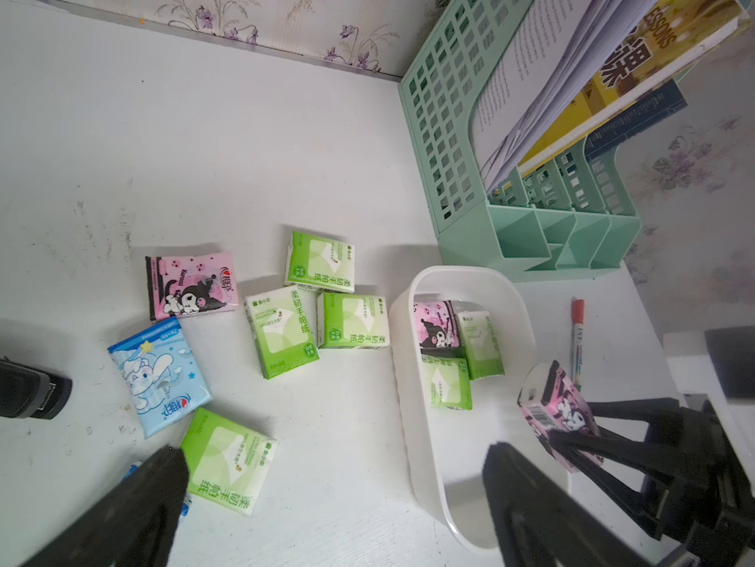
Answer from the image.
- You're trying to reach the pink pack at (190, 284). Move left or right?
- left
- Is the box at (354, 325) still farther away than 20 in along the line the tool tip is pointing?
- no
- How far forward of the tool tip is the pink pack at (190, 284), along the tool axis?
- about 0.189 m
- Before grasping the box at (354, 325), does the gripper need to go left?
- no
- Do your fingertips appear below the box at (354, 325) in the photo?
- yes
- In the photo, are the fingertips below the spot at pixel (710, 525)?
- no
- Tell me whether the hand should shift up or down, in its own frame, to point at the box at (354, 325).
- down
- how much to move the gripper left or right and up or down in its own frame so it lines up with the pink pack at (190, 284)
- left by 0.131 m, down by 0.044 m
